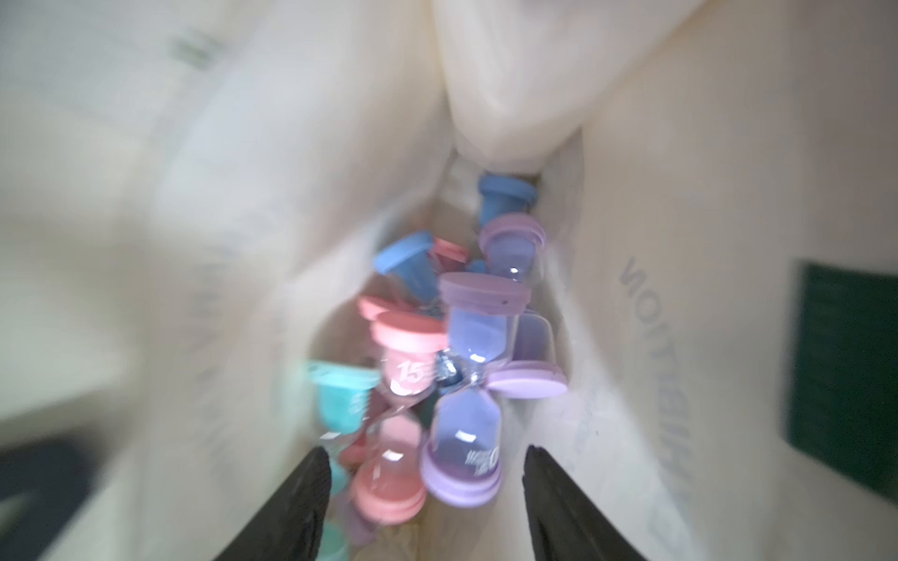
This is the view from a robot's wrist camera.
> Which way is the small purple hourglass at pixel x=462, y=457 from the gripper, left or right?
Right
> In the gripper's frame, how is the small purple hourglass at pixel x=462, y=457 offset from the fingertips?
Right by 1.1 cm, down by 5.7 cm, forward by 4.2 cm
